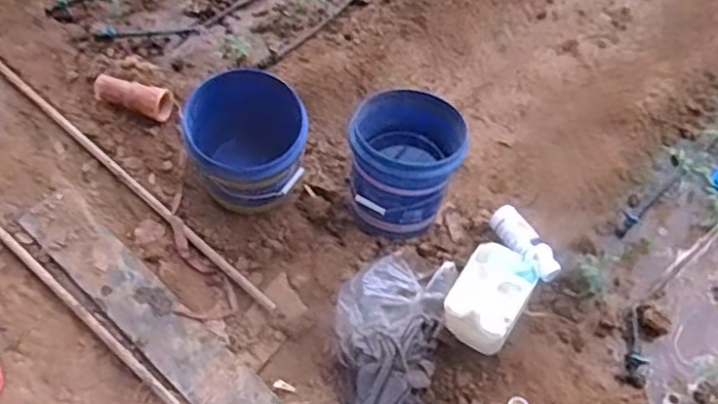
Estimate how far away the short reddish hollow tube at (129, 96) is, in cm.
172.4
